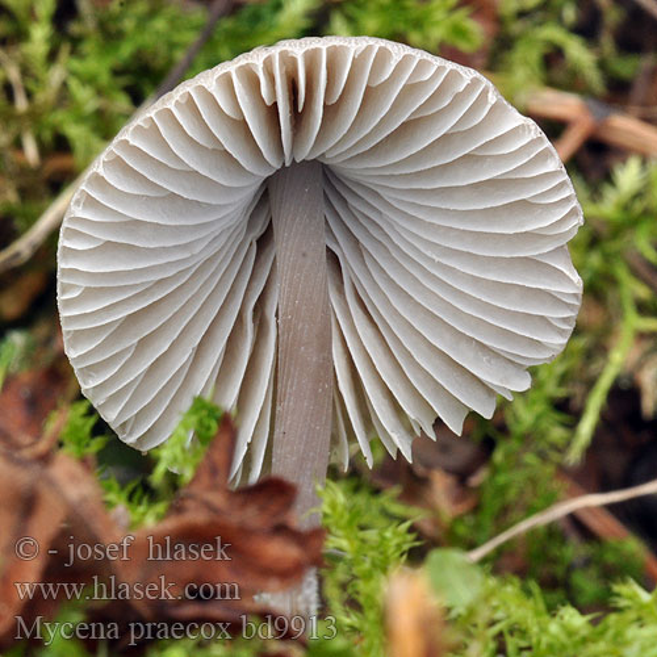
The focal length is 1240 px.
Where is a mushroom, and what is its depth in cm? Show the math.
Pixel: (318, 254)
Edge pixels: (62, 305), (578, 206)
Apparent span = √((578 − 62)² + (305 − 206)²) = 525 px
True span ≈ 3.1 cm
Depth = focal length × true span / apparent span = 1240 × 3.1 / 525 = 7.3 cm
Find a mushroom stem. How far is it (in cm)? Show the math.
Pixel: (302, 334)
Edge pixels: (297, 163), (305, 526)
Apparent span = √((305 − 297)² + (526 − 163)²) = 363 px
True span ≈ 2.1 cm
Depth = focal length × true span / apparent span = 1240 × 2.1 / 363 = 7.2 cm
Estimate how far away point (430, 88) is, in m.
0.063
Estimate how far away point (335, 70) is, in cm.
6.3
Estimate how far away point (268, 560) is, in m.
0.055
